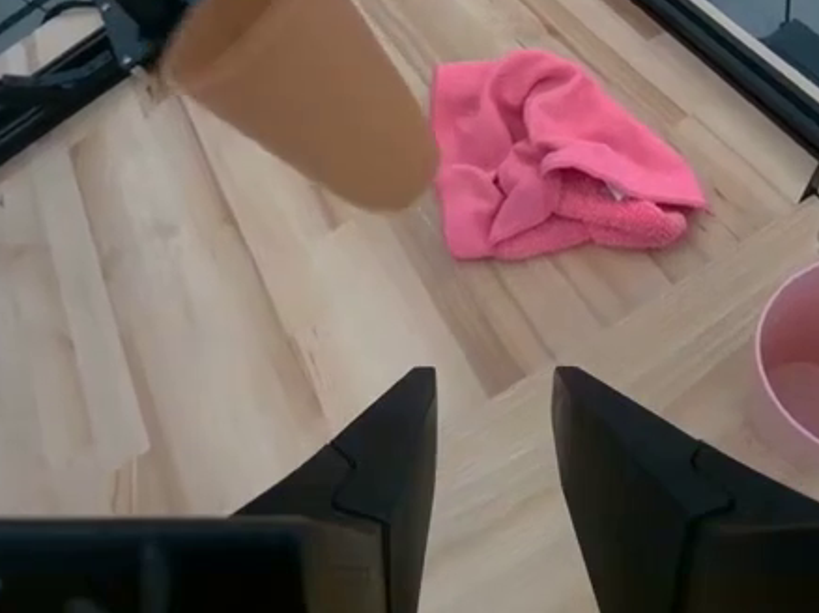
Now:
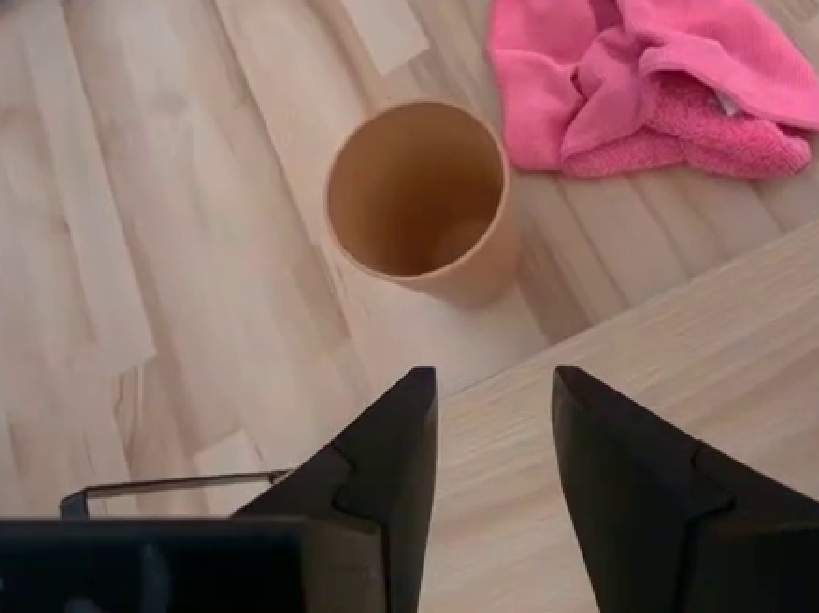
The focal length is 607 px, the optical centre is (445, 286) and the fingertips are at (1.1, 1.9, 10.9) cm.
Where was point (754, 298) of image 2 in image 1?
[650, 338]
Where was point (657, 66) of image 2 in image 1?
[553, 165]
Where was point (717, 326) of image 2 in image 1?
[623, 363]
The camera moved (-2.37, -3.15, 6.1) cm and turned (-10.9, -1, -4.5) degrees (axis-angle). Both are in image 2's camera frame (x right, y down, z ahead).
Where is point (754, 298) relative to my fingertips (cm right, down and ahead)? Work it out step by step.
Match in image 1: (650, 338)
Lens distortion: small
With the camera's turn undone = (650, 338) rotated by (10.9, 1, 4.5) degrees = (662, 239)
Parallax in x = 662 - 754 = -92 px
Pixels from centre = 662 - 445 = 217 px
Depth = (focal length * move right - pixels from centre * move ahead) / parallax = (607 * (-2.37) - 217 * 6.1) / (-92) = (-1438.59 - 1323.7) / (-92) = -2762.29 / (-92) = 30.0 cm
Right of the camera = (x - centre x) * depth / focal length = (754 - 445) * 30.0 / 607 = 15.3 cm
Down from the camera = (y - centre y) * depth / focal length = (298 - 286) * 30.0 / 607 = 0.6 cm
Offset = (right, down, depth) - fingertips = (15.3, 0.6, 30.0) - (1.1, 1.9, 10.9) = (14.2, -1.3, 19.1) cm
Between the fingers? no
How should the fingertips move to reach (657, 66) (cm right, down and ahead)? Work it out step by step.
Match in image 1: (553, 165)
Lens distortion: small
With the camera's turn undone = (553, 165) rotated by (10.9, 1, 4.5) degrees = (585, 48)
Parallax in x = 585 - 657 = -72 px
Pixels from centre = 585 - 445 = 140 px
Depth = (focal length * move right - pixels from centre * move ahead) / parallax = (607 * (-2.37) - 140 * 6.1) / (-72) = (-1438.59 - 854) / (-72) = -2292.59 / (-72) = 31.8 cm
Right of the camera = (x - centre x) * depth / focal length = (657 - 445) * 31.8 / 607 = 11.1 cm
Down from the camera = (y - centre y) * depth / focal length = (66 - 286) * 31.8 / 607 = -11.5 cm
Offset = (right, down, depth) - fingertips = (11.1, -11.5, 31.8) - (1.1, 1.9, 10.9) = (10.0, -13.4, 20.9) cm
Between the fingers? no
